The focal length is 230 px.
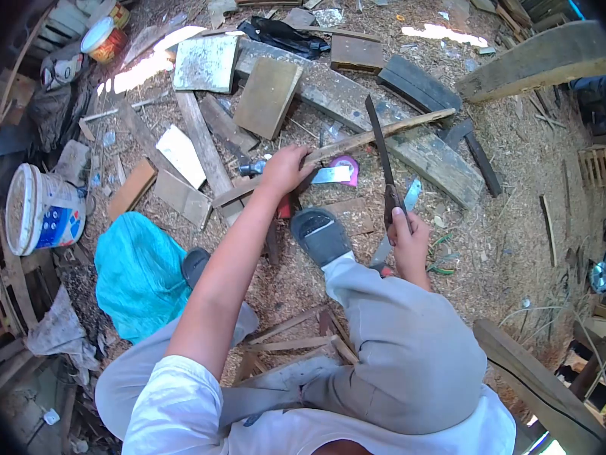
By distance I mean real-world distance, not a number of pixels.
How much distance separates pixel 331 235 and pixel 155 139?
63.8cm

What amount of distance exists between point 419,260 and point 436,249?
337 millimetres

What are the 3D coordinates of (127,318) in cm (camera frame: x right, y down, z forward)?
(-47.9, 23.9, 46.0)

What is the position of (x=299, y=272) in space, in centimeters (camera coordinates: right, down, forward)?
(-1.1, 12.6, 64.8)

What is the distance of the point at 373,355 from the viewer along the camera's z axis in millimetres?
204

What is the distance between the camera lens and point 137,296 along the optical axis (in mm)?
510

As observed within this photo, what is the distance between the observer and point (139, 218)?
0.56 meters

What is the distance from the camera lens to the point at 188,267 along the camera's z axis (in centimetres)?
64.3

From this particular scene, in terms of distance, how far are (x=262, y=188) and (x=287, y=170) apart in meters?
0.06

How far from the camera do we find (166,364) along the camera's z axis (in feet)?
0.66

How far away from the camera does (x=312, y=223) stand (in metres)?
0.59

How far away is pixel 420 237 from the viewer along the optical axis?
37.6cm

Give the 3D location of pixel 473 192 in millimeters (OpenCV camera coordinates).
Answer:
(521, -113, 568)

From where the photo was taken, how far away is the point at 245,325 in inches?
21.61

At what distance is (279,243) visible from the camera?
2.116ft
